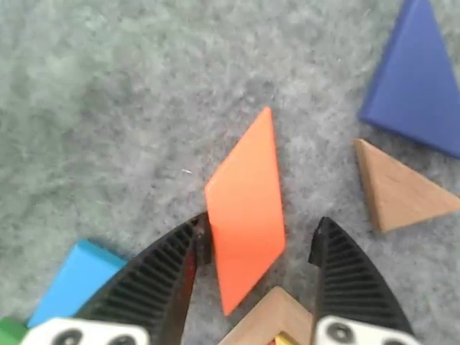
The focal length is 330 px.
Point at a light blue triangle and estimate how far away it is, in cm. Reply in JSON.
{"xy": [72, 281], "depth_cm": 11.8}
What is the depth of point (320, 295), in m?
0.087
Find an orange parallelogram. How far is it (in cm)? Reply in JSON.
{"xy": [244, 213], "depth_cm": 12.0}
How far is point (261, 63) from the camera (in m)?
0.120
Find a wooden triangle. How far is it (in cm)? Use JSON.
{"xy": [396, 190], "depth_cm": 12.1}
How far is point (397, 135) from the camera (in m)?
0.123
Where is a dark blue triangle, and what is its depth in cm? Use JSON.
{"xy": [417, 86], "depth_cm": 11.9}
